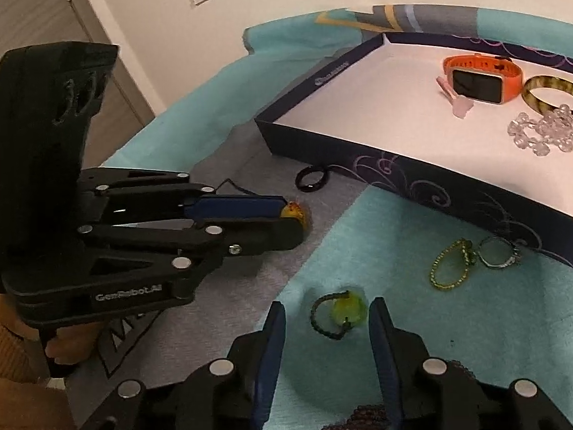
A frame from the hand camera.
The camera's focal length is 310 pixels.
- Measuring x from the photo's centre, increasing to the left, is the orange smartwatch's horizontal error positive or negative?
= negative
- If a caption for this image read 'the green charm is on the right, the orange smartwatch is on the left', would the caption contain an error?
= yes
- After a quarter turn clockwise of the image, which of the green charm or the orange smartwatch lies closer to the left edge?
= the green charm
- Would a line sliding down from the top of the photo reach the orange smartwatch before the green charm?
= yes
